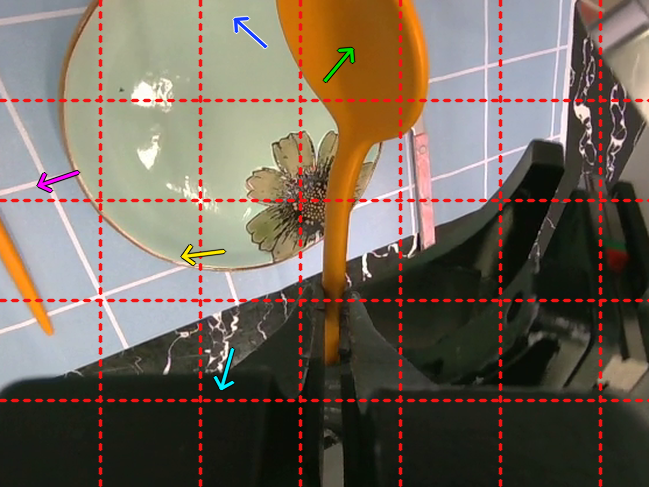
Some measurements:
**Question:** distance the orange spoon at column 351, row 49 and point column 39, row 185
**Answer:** 24.5 cm

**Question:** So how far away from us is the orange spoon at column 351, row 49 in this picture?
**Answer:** 8.8 cm

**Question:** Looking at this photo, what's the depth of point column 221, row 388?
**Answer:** 3.4 cm

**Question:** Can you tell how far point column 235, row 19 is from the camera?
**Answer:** 26.7 cm

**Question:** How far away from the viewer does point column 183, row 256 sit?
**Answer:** 29.7 cm

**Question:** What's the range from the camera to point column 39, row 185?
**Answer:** 26.5 cm

